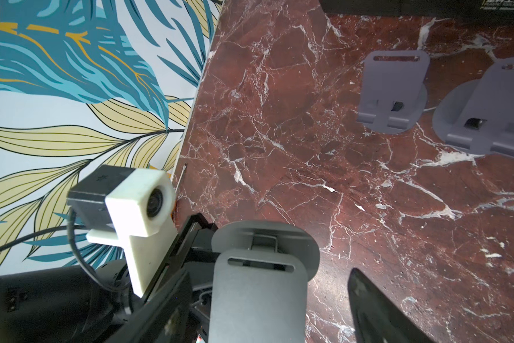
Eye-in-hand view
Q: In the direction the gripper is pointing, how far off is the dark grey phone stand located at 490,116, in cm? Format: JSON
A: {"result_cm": 12.9}
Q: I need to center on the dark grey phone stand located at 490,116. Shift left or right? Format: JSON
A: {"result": "right"}
